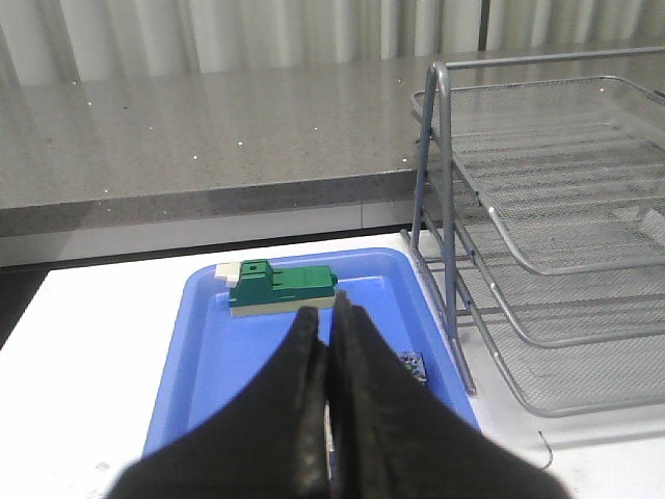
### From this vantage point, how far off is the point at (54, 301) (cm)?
That's 60.8 centimeters.

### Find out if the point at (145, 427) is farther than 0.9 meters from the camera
no

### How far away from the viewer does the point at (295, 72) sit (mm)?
It's roughly 1108 millimeters from the lens.

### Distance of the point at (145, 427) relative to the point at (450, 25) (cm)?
About 103.2 centimeters, straight-line.

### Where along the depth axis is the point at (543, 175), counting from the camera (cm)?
The camera is 48.8 centimeters from the point at (543, 175).

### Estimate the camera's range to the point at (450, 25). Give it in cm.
114.9 centimeters or so.

